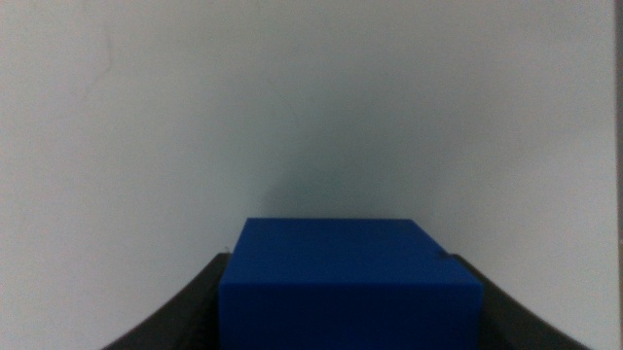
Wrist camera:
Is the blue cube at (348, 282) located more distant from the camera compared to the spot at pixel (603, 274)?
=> No
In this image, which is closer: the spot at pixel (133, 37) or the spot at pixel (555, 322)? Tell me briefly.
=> The spot at pixel (133, 37), by the look of it.
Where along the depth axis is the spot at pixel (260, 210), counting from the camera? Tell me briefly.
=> Looks like 16.2 centimeters.
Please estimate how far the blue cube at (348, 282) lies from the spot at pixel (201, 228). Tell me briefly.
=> It comes to 8.2 centimeters.
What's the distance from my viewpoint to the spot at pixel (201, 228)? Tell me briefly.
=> About 16.3 centimeters.
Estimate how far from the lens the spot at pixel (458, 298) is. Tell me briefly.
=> The camera is 9.7 centimeters from the spot at pixel (458, 298).
